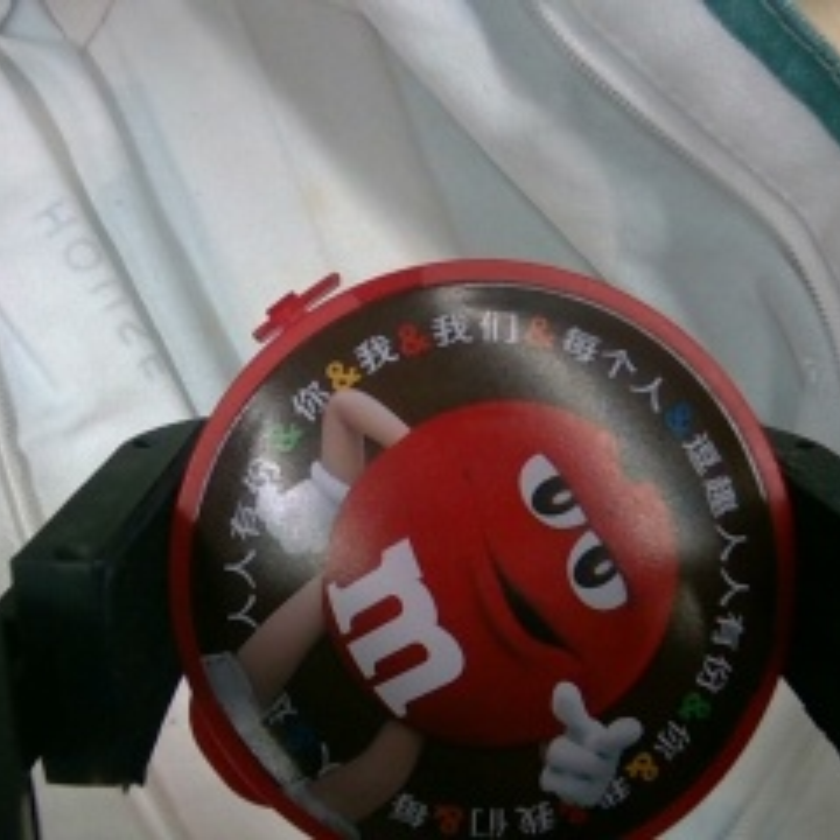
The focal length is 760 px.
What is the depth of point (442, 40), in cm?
16.7
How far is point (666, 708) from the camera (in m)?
0.075
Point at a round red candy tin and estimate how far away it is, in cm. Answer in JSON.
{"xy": [484, 530], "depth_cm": 7.3}
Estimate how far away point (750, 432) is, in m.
0.074
